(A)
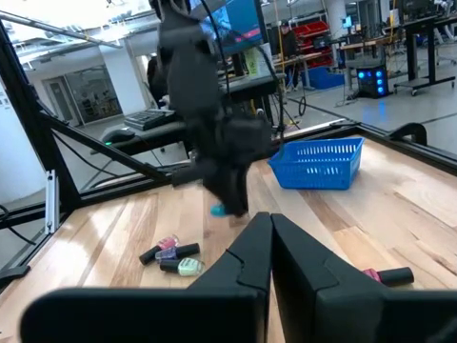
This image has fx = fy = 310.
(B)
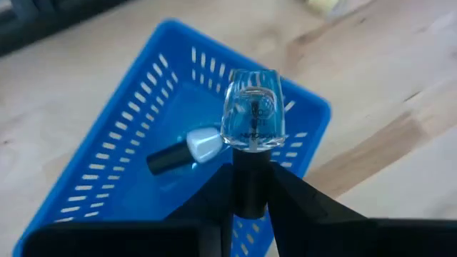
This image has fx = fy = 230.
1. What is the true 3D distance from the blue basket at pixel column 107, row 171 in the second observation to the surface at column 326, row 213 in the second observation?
0.14 m
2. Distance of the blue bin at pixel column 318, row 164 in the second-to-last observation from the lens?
0.51 m
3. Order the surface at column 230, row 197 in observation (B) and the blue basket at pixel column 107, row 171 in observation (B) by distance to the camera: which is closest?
the surface at column 230, row 197 in observation (B)
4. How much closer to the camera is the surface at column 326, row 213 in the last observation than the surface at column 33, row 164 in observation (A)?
3.80 m
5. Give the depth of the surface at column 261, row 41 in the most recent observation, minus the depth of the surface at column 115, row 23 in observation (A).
-4.29 m
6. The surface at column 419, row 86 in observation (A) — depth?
4.26 m
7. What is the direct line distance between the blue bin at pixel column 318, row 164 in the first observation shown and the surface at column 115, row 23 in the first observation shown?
4.85 m
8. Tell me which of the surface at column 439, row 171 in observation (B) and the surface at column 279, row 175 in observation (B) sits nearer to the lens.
the surface at column 279, row 175 in observation (B)
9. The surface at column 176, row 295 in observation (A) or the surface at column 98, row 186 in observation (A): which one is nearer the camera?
the surface at column 176, row 295 in observation (A)
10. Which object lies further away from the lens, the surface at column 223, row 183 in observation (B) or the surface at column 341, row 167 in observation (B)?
the surface at column 341, row 167 in observation (B)
